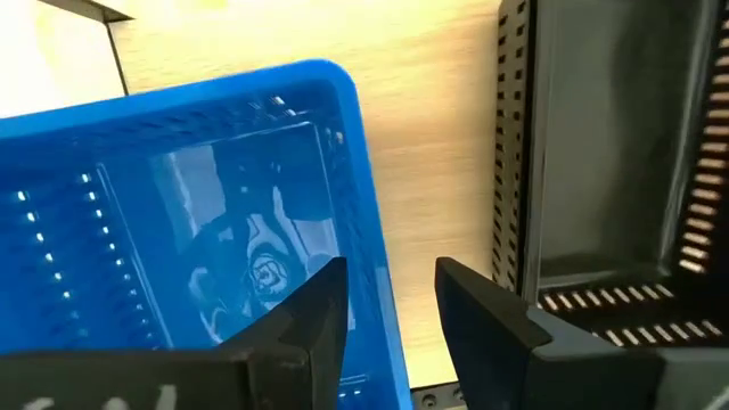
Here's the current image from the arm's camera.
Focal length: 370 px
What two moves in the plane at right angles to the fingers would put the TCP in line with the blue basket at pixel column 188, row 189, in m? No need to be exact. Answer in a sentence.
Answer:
Move the gripper 0.09 m to the left and 0.01 m up.
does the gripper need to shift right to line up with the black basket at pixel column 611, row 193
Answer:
Yep.
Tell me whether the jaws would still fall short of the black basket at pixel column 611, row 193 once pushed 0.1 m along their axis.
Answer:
Nope.
